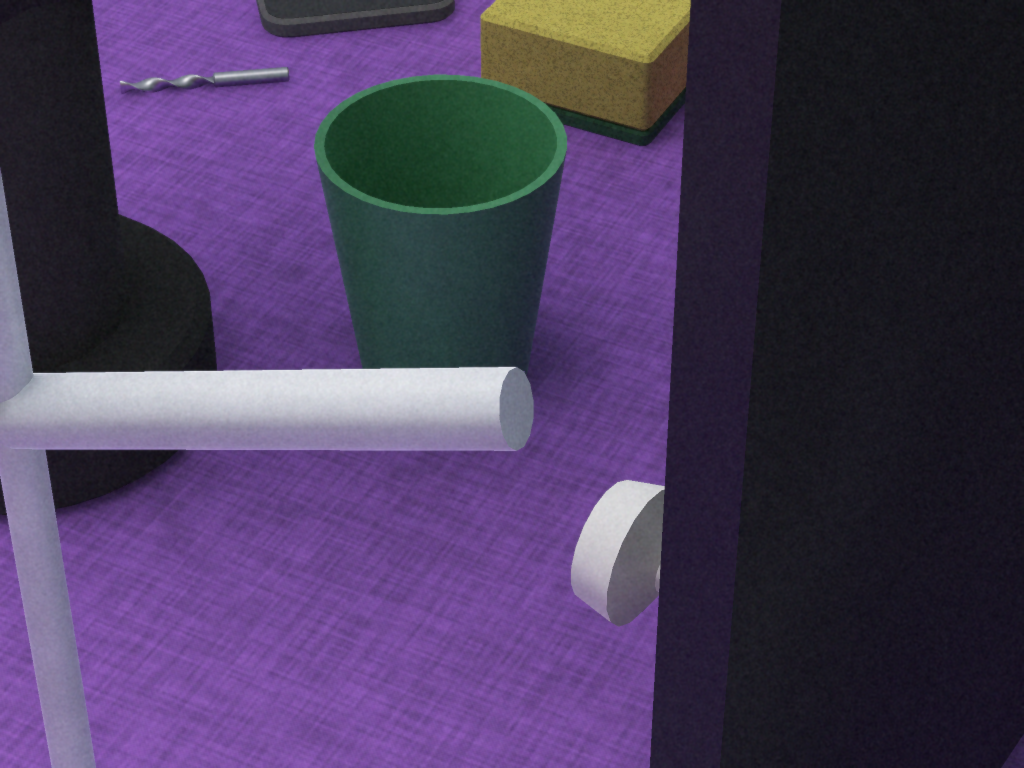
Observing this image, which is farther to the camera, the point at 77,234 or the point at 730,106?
the point at 77,234

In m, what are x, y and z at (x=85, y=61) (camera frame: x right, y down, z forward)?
(-0.118, -0.089, 0.667)

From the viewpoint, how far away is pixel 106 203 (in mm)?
699

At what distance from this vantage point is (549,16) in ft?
2.822

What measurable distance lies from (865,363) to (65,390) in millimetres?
136

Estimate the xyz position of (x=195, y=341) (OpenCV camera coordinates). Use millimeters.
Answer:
(-95, -13, 722)

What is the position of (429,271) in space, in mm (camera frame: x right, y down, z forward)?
(-24, -33, 699)

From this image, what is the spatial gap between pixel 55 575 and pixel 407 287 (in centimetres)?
27.8

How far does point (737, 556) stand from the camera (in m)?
0.394

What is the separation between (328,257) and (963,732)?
0.314 metres

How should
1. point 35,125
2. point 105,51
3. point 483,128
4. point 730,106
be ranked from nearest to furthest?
1. point 730,106
2. point 35,125
3. point 483,128
4. point 105,51

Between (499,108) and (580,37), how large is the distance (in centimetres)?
12.0

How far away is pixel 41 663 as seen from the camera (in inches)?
17.84

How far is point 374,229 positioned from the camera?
2.277ft

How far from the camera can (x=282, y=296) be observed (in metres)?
0.793

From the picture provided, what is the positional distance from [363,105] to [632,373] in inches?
4.71

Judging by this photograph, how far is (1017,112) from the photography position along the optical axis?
0.439 metres

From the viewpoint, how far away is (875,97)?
1.224 ft

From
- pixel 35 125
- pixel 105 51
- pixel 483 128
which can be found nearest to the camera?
pixel 35 125

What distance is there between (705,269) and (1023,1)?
0.095 m

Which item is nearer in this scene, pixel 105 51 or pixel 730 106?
pixel 730 106

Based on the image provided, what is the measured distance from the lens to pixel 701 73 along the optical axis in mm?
343

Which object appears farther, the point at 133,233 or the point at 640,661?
the point at 133,233
